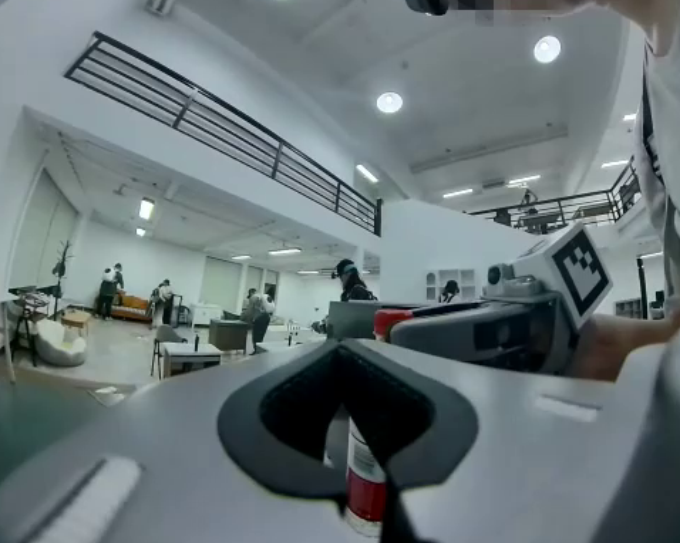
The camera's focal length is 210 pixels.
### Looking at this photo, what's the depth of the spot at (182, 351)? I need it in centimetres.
The distance between the lens and the spot at (182, 351) is 204.8 cm.

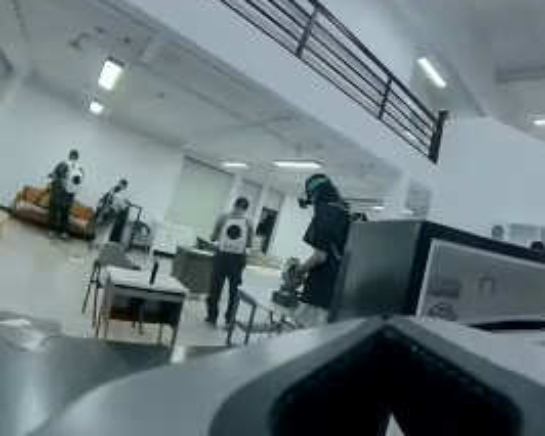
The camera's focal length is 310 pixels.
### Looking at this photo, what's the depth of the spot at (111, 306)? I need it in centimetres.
The distance between the lens and the spot at (111, 306) is 265.0 cm.

